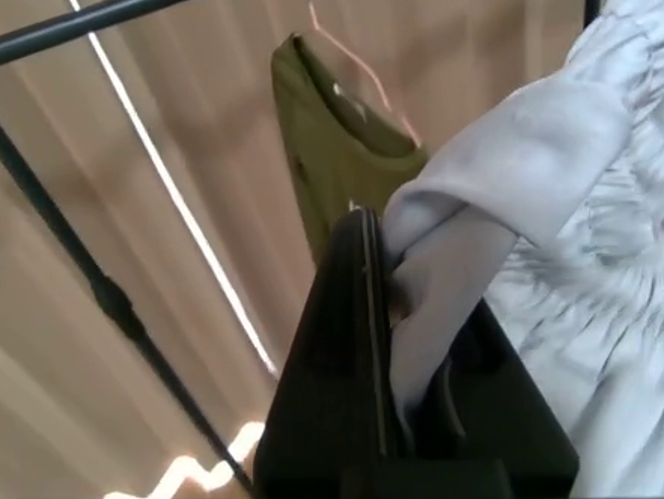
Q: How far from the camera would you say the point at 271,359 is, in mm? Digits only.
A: 1044
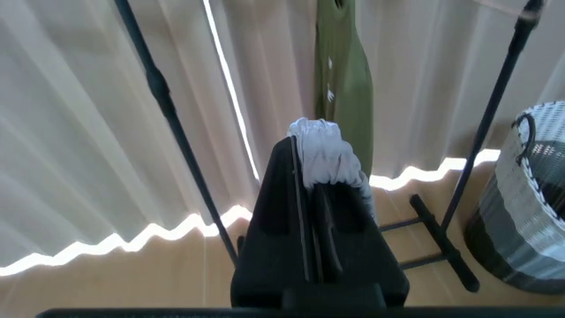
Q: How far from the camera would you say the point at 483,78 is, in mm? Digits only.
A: 868
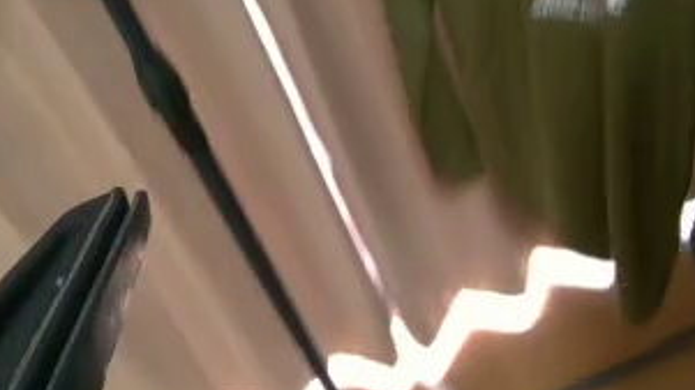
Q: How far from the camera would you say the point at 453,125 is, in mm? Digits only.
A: 775
